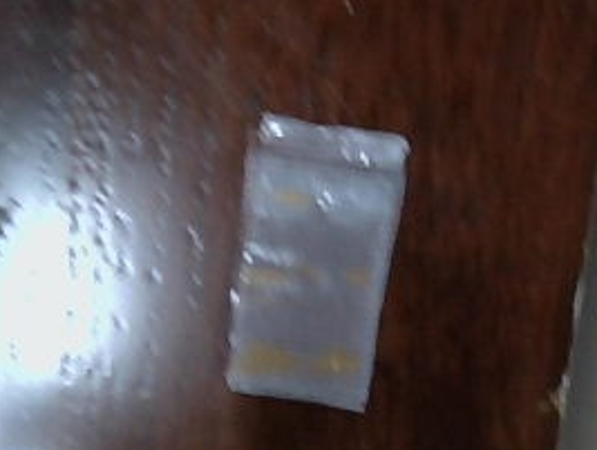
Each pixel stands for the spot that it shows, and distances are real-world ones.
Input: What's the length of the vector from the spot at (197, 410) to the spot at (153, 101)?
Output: 6.6 centimeters
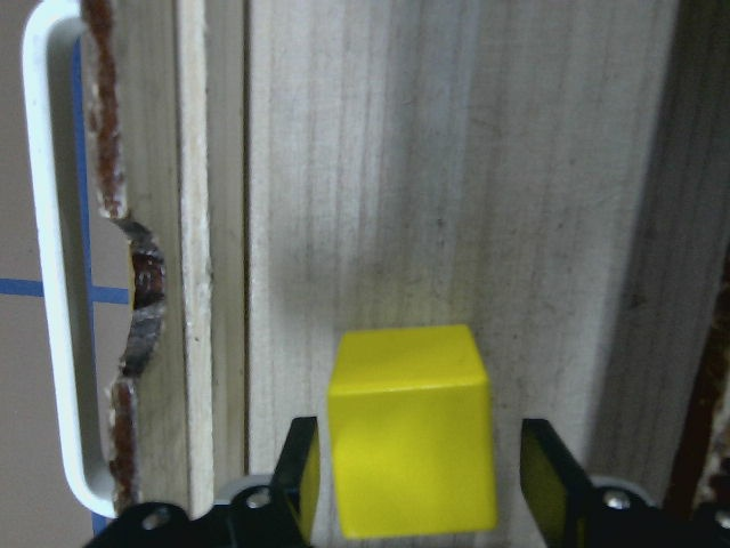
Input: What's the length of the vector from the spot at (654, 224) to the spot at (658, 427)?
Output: 8.2 centimeters
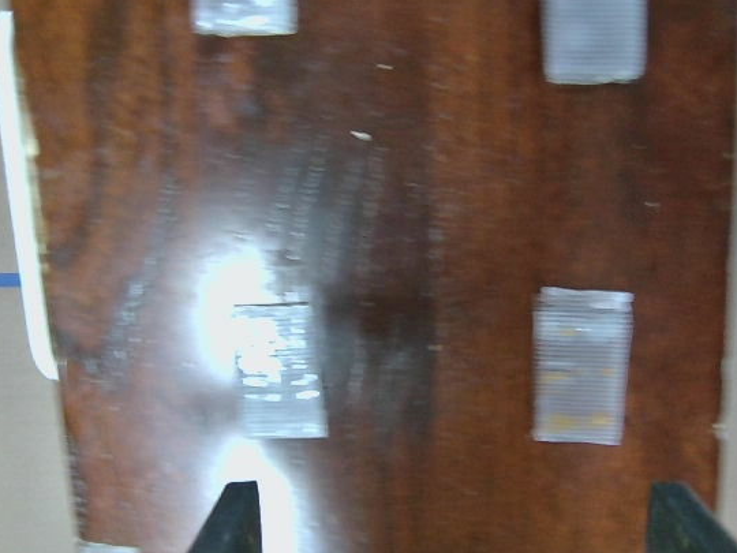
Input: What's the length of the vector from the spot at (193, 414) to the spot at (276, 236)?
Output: 7.5 centimeters
